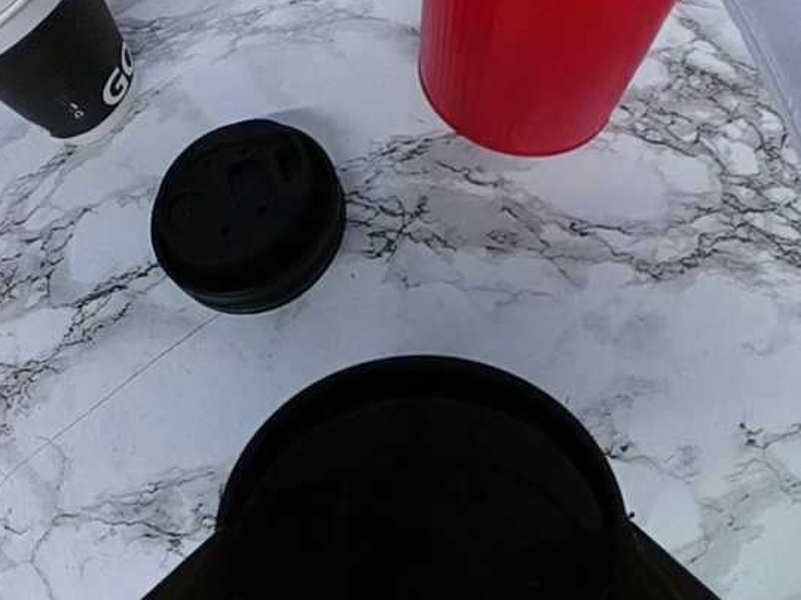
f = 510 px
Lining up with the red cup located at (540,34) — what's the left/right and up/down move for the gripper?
4.0 cm to the right; 10.0 cm up
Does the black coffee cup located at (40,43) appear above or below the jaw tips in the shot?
above
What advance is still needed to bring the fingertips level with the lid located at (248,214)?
13.1 cm
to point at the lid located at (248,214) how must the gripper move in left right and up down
6.9 cm to the left; 3.2 cm up
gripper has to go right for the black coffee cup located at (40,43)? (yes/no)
no
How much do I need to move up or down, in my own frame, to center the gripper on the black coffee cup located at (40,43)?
11.6 cm up
